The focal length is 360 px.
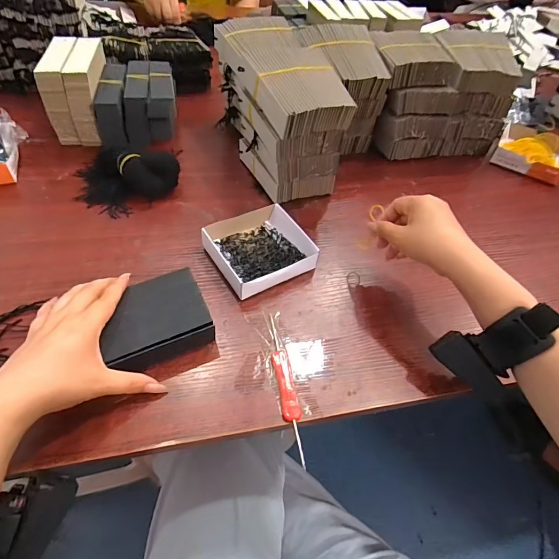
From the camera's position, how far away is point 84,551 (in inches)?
32.06

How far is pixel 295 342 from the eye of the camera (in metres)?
0.364

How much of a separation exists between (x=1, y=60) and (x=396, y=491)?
1.250 m

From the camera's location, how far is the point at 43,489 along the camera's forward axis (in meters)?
0.251

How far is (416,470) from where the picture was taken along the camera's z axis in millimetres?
965

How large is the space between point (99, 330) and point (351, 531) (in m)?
0.363

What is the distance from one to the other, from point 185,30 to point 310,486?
0.843 meters

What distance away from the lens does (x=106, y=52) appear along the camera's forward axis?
628mm

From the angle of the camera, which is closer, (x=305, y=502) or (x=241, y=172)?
(x=305, y=502)

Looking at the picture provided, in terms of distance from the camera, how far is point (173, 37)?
69.6 cm

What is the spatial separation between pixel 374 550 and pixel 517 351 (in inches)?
11.75

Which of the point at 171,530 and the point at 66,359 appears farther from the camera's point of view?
the point at 171,530

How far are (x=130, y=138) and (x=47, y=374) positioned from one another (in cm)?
43.1

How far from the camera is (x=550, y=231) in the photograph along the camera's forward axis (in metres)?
0.525

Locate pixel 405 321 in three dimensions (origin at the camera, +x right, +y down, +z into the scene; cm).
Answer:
(13.6, 4.5, 39.2)

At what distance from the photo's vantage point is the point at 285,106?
404mm

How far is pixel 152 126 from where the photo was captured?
0.566m

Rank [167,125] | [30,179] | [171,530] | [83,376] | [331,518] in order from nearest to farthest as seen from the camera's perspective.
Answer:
[83,376] → [171,530] → [331,518] → [30,179] → [167,125]

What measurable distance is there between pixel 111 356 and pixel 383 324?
0.268m

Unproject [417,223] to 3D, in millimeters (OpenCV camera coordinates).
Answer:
(131, -53, 344)

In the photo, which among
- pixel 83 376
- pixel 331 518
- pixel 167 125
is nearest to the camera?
pixel 83 376

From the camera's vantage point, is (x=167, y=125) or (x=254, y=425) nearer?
(x=254, y=425)

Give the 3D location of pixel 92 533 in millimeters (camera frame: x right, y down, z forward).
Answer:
(-430, 584, 836)
